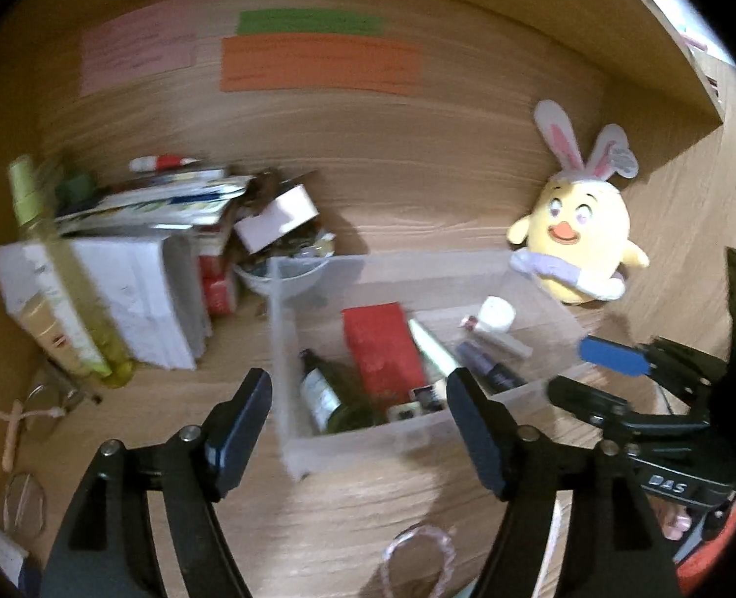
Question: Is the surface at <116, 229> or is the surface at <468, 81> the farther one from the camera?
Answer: surface at <468, 81>

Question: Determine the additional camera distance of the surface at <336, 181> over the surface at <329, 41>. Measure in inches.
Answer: 4.2

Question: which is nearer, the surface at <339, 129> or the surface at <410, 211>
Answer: surface at <339, 129>

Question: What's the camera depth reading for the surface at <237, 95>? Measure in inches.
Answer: 8.9

